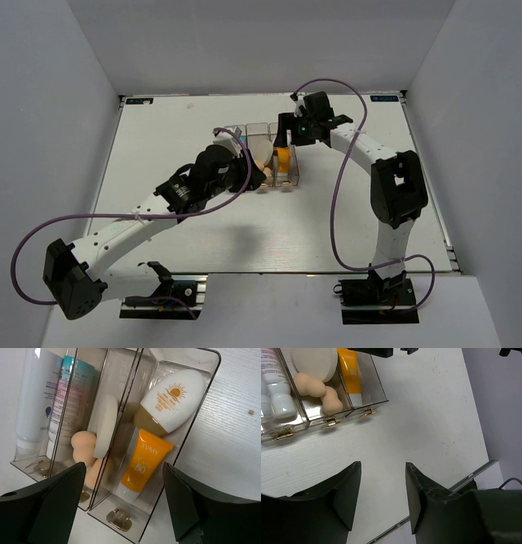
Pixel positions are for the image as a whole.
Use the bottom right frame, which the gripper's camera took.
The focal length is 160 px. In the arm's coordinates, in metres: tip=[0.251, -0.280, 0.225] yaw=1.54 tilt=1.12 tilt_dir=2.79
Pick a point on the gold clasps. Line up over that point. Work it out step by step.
Gold clasps: pixel (368, 412)
Spot straight below the gripper: (330, 467)
Error right in the image ≈ 0.060 m
Error up in the image ≈ 0.115 m
Image right, in the arm's axes = (cos(yaw), sin(yaw)) = (cos(1.54), sin(1.54)) = (0.031, 1.000)
Image up, in the arm's axes = (-sin(yaw), cos(yaw)) = (-1.000, 0.031)
Move = error right * image right + error up * image up = 0.060 * (0.031, 1.000) + 0.115 * (-1.000, 0.031) = (-0.113, 0.064) m
Goal = tip + move = (0.251, -0.280) + (-0.113, 0.064) = (0.138, -0.216) m
Distance to move = sqrt((-0.113)^2 + 0.064^2) = 0.130 m
Lined up before the move (within 0.02 m)? 0.130 >= 0.02, so no
